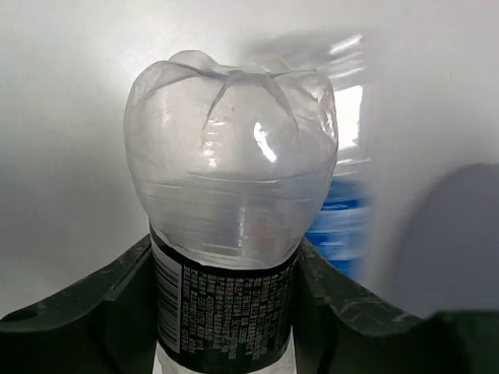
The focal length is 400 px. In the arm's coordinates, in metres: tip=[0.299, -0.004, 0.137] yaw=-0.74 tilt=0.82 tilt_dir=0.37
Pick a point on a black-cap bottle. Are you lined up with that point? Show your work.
Black-cap bottle: pixel (231, 154)
Going straight down, the gripper lands at: (152, 194)
Offset right in the image ≈ -0.014 m (measured in the arm's xy plane; from this camera angle, the point appears right of the landing spot)
Offset up in the image ≈ 0.036 m
Image right, in the arm's axes = (cos(yaw), sin(yaw)) = (cos(-0.74), sin(-0.74)) = (0.738, -0.674)
Image up, in the arm's axes = (-sin(yaw), cos(yaw)) = (0.674, 0.738)
Move = offset right · image right + offset up · image up = -0.014 · (0.738, -0.674) + 0.036 · (0.674, 0.738) = (0.014, 0.036) m
Goal = tip + move = (0.299, -0.004) + (0.014, 0.036) = (0.313, 0.032) m
Length of the move = √(0.014² + 0.036²) = 0.039 m
Lined up (within 0.02 m)? 0.039 ≥ 0.02, so no
